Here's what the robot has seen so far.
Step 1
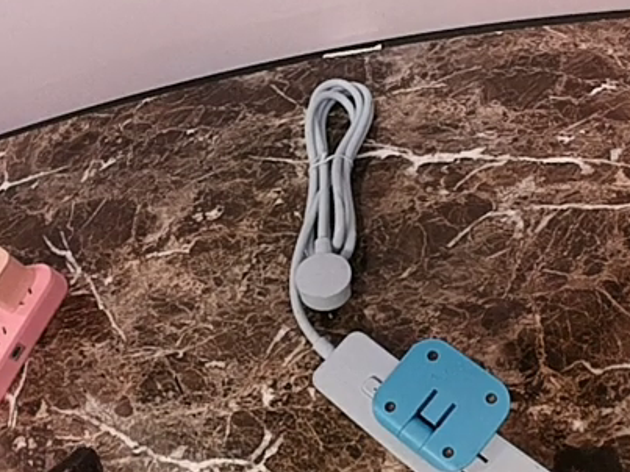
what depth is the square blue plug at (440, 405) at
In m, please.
0.267m
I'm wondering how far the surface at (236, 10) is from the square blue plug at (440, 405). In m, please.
0.409m
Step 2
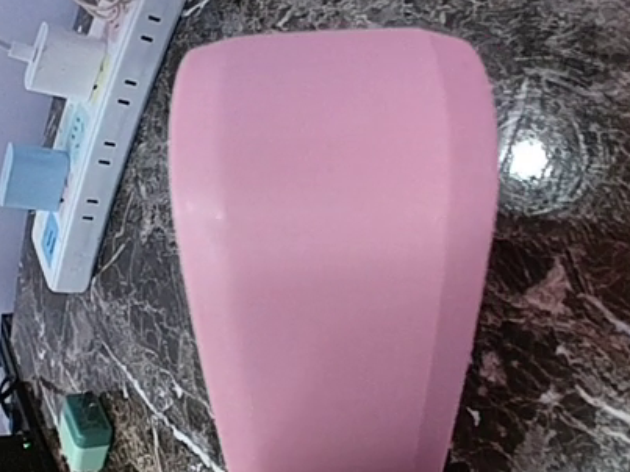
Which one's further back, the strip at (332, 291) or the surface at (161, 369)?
the surface at (161, 369)
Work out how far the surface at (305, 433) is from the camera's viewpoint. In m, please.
0.062m
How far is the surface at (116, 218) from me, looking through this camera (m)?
0.343m
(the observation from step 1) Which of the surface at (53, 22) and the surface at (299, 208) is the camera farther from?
the surface at (53, 22)
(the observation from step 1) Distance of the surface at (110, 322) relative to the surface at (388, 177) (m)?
0.252m
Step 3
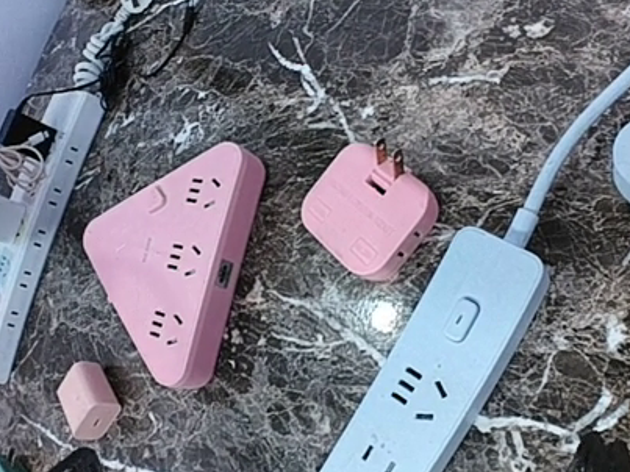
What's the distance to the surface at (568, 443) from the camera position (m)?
0.200m
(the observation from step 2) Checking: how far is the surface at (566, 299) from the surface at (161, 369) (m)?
0.223m
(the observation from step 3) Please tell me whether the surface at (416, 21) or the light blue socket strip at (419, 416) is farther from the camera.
the surface at (416, 21)
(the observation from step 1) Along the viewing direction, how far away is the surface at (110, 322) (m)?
0.413m
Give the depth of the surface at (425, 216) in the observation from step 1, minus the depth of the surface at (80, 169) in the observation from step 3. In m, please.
-0.098m
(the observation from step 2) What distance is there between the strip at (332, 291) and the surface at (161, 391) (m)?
0.263m
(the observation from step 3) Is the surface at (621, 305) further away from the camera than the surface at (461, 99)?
no
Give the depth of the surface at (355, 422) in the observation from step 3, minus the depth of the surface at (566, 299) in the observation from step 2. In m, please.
0.095m
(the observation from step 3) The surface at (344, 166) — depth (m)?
0.284m
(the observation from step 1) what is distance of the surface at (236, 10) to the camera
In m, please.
0.491m
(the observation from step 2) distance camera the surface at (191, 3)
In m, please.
0.293m
